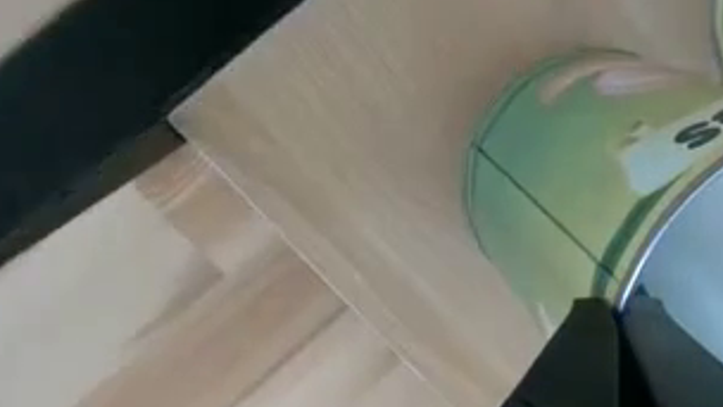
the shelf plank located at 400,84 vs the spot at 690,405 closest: the spot at 690,405
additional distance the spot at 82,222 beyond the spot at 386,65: 6.3 cm
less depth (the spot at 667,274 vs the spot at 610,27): the spot at 667,274
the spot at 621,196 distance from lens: 11.5 cm
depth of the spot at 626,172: 11.8 cm
